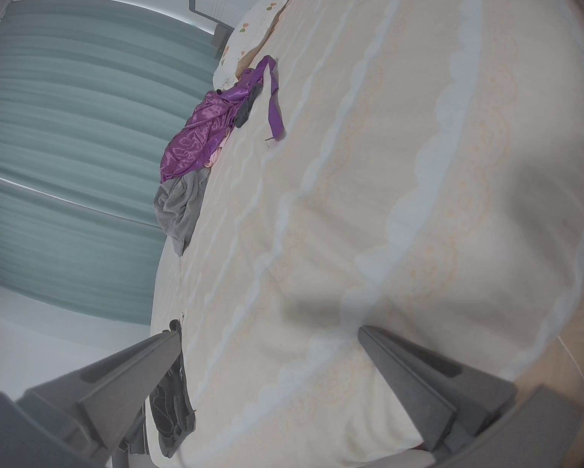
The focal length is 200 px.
Question: Say the depth of the spot at column 199, row 76. Report lengths in meters. Format: JSON
Answer: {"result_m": 1.150}

Question: I want to know how far the spot at column 414, row 148 is from the camera. Report lengths in meters. Format: JSON
Answer: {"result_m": 0.085}

Question: What is the depth value of the spot at column 174, row 206 (meters)? Format: JSON
Answer: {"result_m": 0.414}

Question: Looking at this photo, what's the depth of the spot at column 185, row 113 (meters)? Format: JSON
Answer: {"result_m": 1.243}

